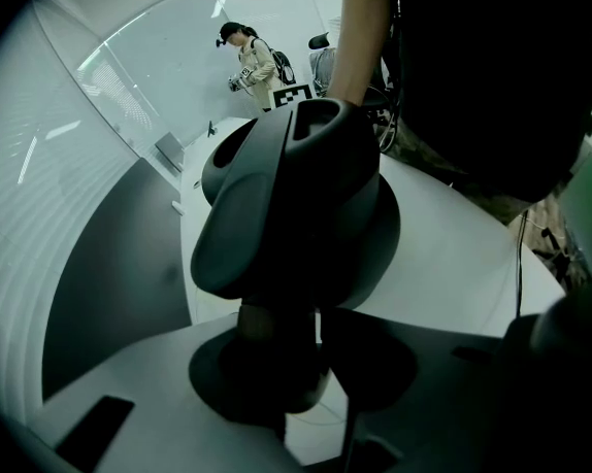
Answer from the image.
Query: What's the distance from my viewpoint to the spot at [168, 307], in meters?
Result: 0.243 m.
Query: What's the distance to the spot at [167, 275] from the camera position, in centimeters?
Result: 29.6 cm.
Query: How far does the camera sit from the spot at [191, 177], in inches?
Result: 27.9 in.
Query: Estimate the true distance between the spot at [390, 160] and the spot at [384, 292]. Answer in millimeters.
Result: 314 mm.
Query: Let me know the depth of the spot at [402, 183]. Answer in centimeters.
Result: 28.0 cm.
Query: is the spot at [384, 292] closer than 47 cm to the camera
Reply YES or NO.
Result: YES.
